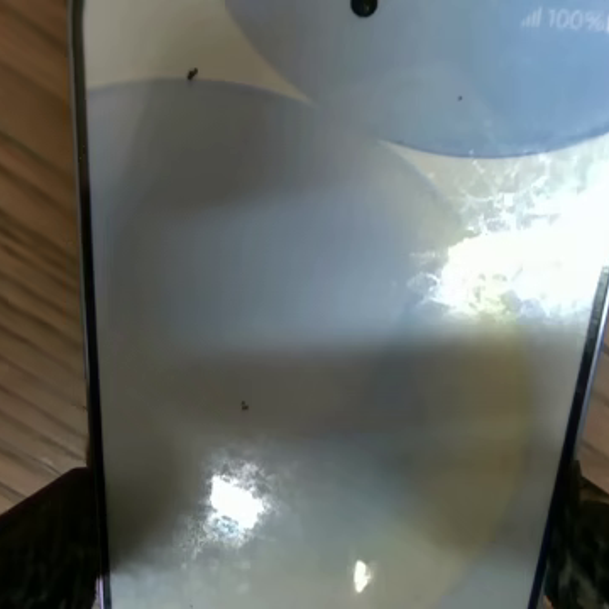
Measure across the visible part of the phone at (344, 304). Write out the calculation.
True size ≈ 7.5 cm
Edges: (83, 304), (608, 304)
Size in the image = 608 - 83 = 525 px
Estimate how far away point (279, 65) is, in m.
0.07
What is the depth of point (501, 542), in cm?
8.7
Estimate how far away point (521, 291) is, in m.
0.07
